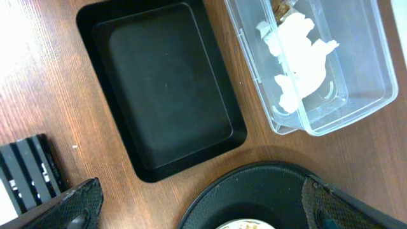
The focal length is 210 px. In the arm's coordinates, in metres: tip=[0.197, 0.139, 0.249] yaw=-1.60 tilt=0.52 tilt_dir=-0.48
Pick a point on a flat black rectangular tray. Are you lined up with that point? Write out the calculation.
Flat black rectangular tray: at (165, 89)
Spot straight below the gripper: (166, 135)
Offset right in the picture ≈ -0.003 m
Offset up in the picture ≈ 0.077 m
Picture right, in the arm's axes = (cos(yaw), sin(yaw)) = (cos(-1.60), sin(-1.60)) = (-0.029, -1.000)
Picture up, in the arm's axes = (-sin(yaw), cos(yaw)) = (1.000, -0.029)
Move = offset right · picture right + offset up · picture up = -0.003 · (-0.029, -1.000) + 0.077 · (1.000, -0.029) = (0.077, 0.001) m
New position = tip + move = (0.197, 0.139) + (0.077, 0.001) = (0.274, 0.140) m
Length of the move = √(0.077² + 0.001²) = 0.077 m
Lined up (within 0.02 m)? 0.077 ≥ 0.02, so no
